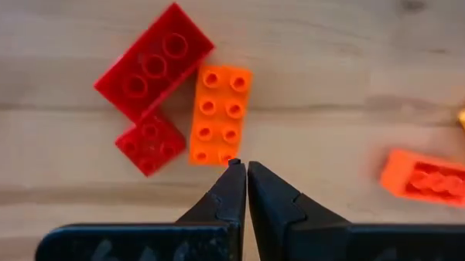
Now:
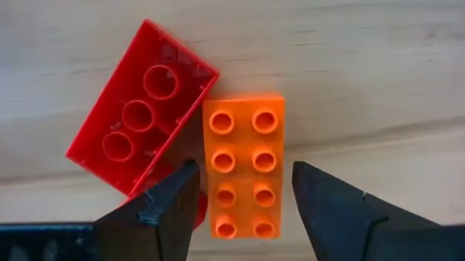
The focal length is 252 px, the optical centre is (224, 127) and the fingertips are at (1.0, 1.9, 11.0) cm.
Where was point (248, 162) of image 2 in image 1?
[224, 110]
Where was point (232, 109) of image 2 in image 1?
[219, 72]
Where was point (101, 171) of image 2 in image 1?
[118, 103]
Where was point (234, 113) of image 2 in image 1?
[220, 74]
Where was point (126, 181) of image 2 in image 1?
[135, 113]
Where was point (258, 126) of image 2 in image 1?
[234, 86]
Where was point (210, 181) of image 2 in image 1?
[195, 120]
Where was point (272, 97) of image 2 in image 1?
[244, 68]
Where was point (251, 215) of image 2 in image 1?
[219, 148]
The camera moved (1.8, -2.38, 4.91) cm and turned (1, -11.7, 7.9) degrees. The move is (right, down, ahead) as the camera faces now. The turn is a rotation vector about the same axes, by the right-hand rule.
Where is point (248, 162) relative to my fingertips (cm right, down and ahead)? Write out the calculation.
Match in image 1: (224, 110)
Lens distortion: small
With the camera's turn undone = (224, 110) rotated by (-1, 11.7, -7.9) degrees = (274, 111)
Shift in y = 111 - 162 = -51 px
Pixels from centre = 111 - 127 = -16 px
Depth = (focal length * move down - pixels from centre * move ahead) / shift = (252 * (-2.38) - (-16) * 4.91) / (-51) = (-599.76 - (-78.56)) / (-51) = -521.2 / (-51) = 10.2 cm
Right of the camera = (x - centre x) * depth / focal length = (248 - 224) * 10.2 / 252 = 1.0 cm
Down from the camera = (y - centre y) * depth / focal length = (162 - 127) * 10.2 / 252 = 1.4 cm
Offset = (right, down, depth) - fingertips = (1.0, 1.4, 10.2) - (1.0, 1.9, 11.0) = (0.0, -0.5, -0.8) cm
Between the fingers? yes
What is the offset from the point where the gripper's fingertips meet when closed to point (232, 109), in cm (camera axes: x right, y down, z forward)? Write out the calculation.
Match in image 1: (219, 72)
Lens distortion: small
With the camera's turn undone = (219, 72) rotated by (-1, 11.7, -7.9) degrees = (263, 74)
Shift in y = 74 - 109 = -35 px
Pixels from centre = 74 - 127 = -53 px
Depth = (focal length * move down - pixels from centre * move ahead) / shift = (252 * (-2.38) - (-53) * 4.91) / (-35) = (-599.76 - (-260.23)) / (-35) = -339.53 / (-35) = 9.7 cm
Right of the camera = (x - centre x) * depth / focal length = (232 - 224) * 9.7 / 252 = 0.3 cm
Down from the camera = (y - centre y) * depth / focal length = (109 - 127) * 9.7 / 252 = -0.7 cm
Offset = (right, down, depth) - fingertips = (0.3, -0.7, 9.7) - (1.0, 1.9, 11.0) = (-0.7, -2.6, -1.3) cm
Between the fingers? no
